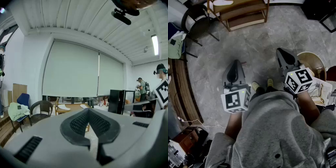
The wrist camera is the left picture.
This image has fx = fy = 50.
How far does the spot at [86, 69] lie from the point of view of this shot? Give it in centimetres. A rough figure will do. ~163 centimetres
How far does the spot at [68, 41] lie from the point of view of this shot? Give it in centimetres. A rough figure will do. ~142 centimetres
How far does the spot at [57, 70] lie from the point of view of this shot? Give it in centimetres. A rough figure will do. ~135 centimetres
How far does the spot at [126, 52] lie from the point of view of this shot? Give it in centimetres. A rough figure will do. ~178 centimetres
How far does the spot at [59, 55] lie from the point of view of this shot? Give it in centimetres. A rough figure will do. ~136 centimetres
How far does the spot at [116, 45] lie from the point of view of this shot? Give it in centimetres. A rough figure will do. ~163 centimetres
